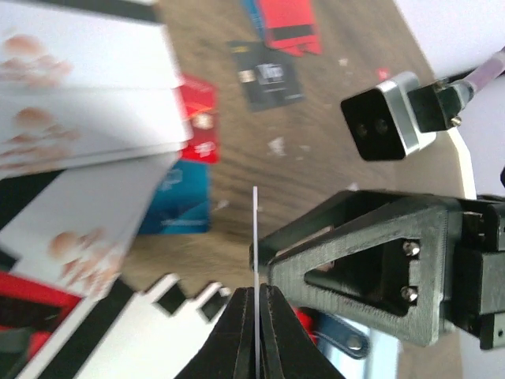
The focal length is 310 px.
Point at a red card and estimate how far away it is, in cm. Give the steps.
Position in the image: (197, 91)
Endpoints: (198, 78), (200, 161)
Apparent size = √((200 - 198)² + (161 - 78)²) = 83 px
Real size ≈ 5.4 cm
Depth = focal length × real size / apparent size = 310 × 5.4 / 83 = 20.2 cm
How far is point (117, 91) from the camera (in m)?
0.15
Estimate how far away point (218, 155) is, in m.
0.20
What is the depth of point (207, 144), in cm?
19.5
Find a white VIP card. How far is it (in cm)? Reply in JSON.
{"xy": [55, 129], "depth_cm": 12.9}
